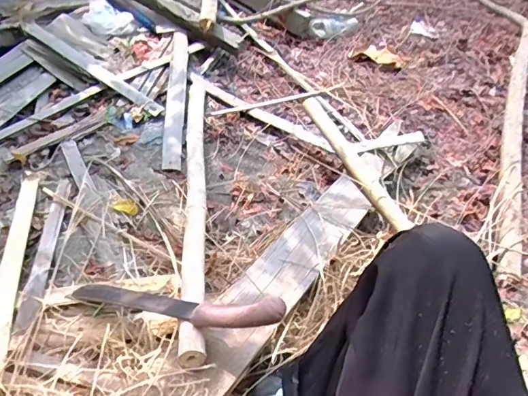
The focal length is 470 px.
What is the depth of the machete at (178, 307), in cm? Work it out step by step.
Opposite edges: (71, 295), (286, 310)
Actual size ≈ 32.4 cm
Apparent size = √((286 − 71)² + (310 − 295)²) = 216 px
Depth = focal length × actual size / apparent size = 470 × 32.4 / 216 = 70.5 cm
